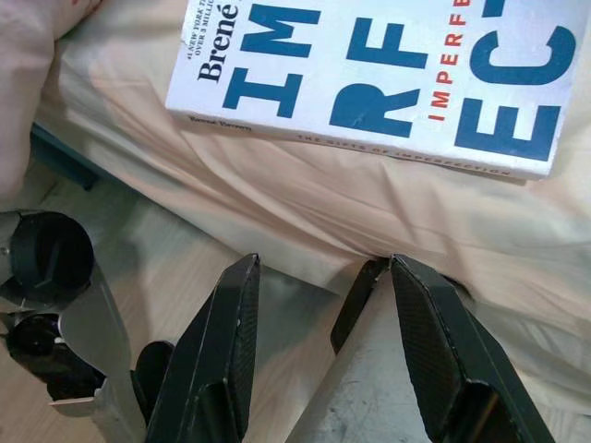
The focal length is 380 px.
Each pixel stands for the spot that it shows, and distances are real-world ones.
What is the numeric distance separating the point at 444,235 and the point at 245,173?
12.8cm

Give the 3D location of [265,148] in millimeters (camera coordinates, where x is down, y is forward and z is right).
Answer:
(-42, 222, -19)

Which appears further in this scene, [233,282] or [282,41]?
[282,41]

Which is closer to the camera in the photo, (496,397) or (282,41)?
(496,397)

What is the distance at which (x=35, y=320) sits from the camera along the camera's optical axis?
33.4 cm

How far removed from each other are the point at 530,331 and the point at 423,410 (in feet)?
0.586

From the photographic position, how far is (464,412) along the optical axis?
73mm

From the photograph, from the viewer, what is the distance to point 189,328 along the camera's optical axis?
0.262 ft

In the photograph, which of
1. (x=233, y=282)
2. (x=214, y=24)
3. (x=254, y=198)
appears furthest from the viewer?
(x=254, y=198)

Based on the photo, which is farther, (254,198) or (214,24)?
(254,198)

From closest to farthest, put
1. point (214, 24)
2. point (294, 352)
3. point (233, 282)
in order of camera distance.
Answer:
point (233, 282) < point (214, 24) < point (294, 352)

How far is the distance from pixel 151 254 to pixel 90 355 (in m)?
0.272

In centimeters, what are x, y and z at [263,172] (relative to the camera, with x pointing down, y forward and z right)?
(-2.9, 23.7, -2.1)

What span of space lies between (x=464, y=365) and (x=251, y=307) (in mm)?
51

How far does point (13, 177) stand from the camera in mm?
276

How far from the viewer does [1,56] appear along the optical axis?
0.757 feet

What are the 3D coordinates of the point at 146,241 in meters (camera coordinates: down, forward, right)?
(0.038, 0.636, -0.257)

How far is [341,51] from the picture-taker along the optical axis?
20.2 cm

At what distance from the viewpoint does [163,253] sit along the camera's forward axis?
24.72 inches

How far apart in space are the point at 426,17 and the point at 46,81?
258 millimetres

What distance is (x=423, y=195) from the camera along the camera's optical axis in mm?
191

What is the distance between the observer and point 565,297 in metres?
0.184

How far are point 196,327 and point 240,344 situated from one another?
0.40 inches
